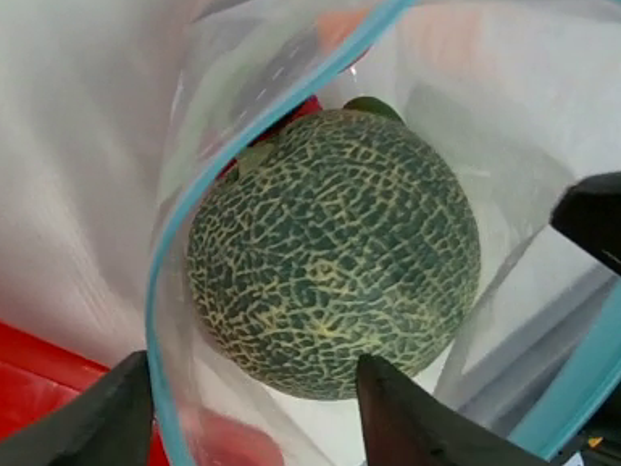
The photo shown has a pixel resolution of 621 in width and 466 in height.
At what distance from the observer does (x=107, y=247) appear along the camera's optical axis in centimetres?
32.9

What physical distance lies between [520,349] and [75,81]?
368 millimetres

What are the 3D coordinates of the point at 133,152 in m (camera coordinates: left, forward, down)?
(0.095, 0.334, -0.043)

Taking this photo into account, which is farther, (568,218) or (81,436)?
(568,218)

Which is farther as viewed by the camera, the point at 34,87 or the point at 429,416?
the point at 34,87

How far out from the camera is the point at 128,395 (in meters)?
0.112

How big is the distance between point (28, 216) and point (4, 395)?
91 millimetres

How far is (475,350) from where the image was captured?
46.5 centimetres

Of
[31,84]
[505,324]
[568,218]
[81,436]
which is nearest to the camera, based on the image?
[81,436]

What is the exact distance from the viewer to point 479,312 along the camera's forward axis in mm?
464

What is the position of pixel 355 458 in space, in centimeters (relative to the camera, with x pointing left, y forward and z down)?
(-3.1, 41.7, 15.3)

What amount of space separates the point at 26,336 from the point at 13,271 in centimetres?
8.0

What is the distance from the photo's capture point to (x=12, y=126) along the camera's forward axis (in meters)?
0.304

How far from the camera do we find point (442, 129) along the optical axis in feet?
1.422

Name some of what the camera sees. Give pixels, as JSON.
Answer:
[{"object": "melon", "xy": [331, 250]}]

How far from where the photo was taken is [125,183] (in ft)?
1.092

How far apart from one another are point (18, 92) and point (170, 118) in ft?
0.250

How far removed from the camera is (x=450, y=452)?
0.086 metres
